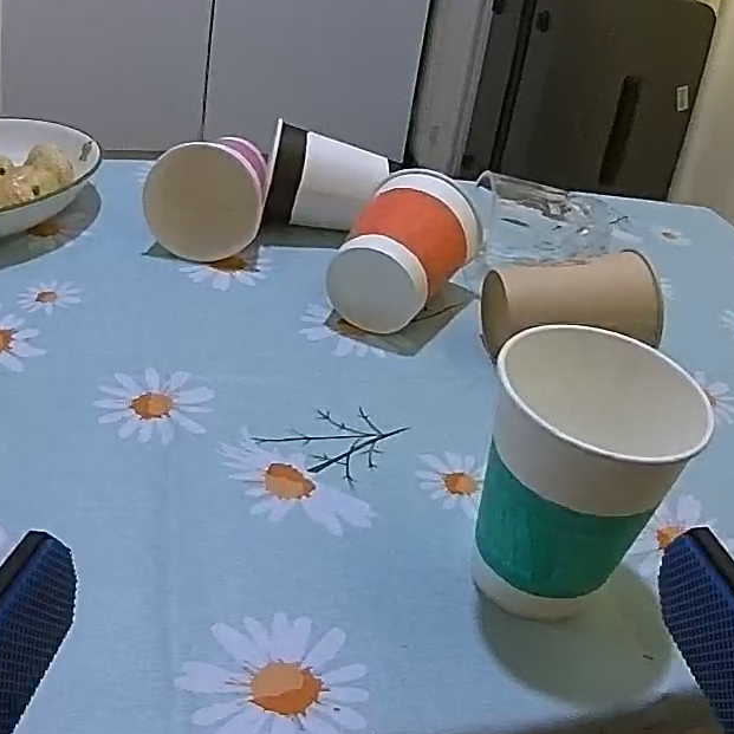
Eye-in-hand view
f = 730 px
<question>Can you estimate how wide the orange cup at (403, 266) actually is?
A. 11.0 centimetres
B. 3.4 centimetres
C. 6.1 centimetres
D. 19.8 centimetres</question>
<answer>C</answer>
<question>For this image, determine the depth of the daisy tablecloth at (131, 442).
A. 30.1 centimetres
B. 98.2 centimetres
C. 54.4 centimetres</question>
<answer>A</answer>
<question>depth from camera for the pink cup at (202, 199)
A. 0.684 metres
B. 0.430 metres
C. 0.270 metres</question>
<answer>B</answer>
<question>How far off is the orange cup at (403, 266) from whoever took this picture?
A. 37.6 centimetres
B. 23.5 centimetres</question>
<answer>A</answer>
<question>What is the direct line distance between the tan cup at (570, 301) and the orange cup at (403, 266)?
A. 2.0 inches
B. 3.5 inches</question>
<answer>B</answer>
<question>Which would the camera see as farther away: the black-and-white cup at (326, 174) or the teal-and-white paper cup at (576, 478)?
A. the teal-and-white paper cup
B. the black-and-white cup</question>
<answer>B</answer>
